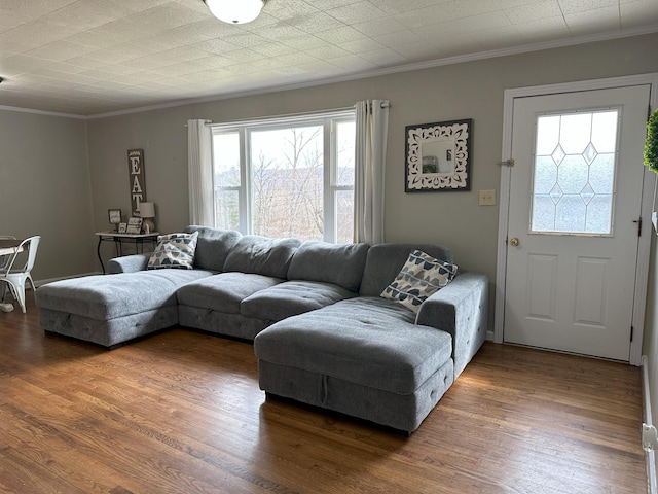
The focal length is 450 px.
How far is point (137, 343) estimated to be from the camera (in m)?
3.80

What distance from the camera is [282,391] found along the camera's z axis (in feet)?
8.72

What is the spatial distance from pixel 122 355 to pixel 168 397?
3.19 ft

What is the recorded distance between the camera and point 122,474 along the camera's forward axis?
2008 mm

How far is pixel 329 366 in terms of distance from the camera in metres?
2.44

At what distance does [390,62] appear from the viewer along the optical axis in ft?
12.3

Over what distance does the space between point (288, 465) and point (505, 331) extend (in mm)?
2305

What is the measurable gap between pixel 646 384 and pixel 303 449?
2.13 m

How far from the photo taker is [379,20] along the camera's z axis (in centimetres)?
279

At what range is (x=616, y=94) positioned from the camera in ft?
10.2

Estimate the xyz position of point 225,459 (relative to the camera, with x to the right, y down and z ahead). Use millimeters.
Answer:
(-490, 1007, 2117)

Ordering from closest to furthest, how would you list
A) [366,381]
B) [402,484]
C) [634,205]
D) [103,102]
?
[402,484], [366,381], [634,205], [103,102]

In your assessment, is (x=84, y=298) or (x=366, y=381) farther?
(x=84, y=298)

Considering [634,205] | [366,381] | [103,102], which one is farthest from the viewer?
[103,102]

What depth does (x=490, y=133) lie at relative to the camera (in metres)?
3.58

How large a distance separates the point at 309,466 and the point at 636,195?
2804 mm

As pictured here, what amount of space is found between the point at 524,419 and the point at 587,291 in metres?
1.33

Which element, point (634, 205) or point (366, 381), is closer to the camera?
point (366, 381)

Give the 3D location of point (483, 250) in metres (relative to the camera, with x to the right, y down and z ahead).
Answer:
(1.28, 0.03, 3.70)

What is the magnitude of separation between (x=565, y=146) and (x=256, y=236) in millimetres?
3021

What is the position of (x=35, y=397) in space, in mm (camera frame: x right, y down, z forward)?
(-1819, 933, 2766)

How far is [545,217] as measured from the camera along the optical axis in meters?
3.42

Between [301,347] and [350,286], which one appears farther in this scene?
[350,286]
